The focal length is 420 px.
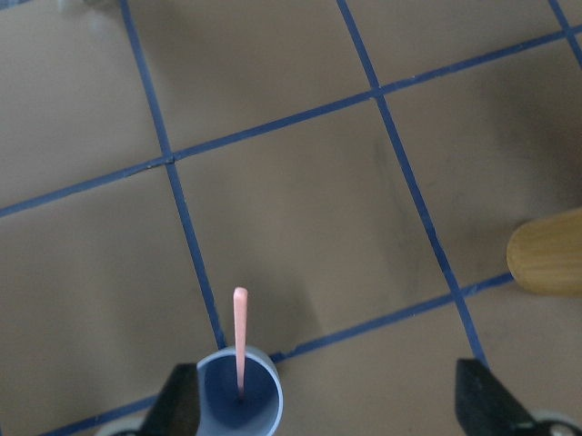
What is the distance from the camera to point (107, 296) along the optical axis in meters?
0.44

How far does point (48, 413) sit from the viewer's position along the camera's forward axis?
423 mm

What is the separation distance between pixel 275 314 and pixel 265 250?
6.7cm

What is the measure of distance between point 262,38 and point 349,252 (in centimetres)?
26.3

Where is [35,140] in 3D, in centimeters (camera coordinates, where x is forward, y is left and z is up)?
(46.6, 28.5, 8.6)

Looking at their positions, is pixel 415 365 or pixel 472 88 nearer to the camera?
pixel 415 365

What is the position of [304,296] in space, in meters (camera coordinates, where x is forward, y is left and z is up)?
(0.438, -0.012, -0.081)

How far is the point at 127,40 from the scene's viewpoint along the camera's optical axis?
1.587 feet

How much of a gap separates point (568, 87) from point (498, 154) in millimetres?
116

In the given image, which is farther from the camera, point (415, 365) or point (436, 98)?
point (436, 98)

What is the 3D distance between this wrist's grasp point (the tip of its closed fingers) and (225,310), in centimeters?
29.0

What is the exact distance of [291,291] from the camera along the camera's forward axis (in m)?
0.44

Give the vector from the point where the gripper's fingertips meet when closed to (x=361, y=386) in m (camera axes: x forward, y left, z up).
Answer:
(0.264, -0.057, -0.112)

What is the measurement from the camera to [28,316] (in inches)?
17.19

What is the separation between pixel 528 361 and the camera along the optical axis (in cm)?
42.7

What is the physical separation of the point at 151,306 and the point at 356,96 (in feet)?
1.03

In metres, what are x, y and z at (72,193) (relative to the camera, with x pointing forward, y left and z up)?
(0.457, 0.238, 0.027)

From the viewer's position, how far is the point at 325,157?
461 millimetres

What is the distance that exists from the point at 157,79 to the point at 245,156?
0.14m

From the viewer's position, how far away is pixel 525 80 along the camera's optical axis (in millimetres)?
474

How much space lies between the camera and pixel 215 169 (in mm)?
459

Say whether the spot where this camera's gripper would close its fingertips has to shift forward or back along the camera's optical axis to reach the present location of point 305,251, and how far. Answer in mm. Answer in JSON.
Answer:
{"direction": "forward", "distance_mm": 285}

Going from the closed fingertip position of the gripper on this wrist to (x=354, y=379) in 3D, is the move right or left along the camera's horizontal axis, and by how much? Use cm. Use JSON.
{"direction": "right", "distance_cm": 5.0}

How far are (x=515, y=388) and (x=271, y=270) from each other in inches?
10.72

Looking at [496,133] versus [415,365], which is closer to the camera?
[415,365]
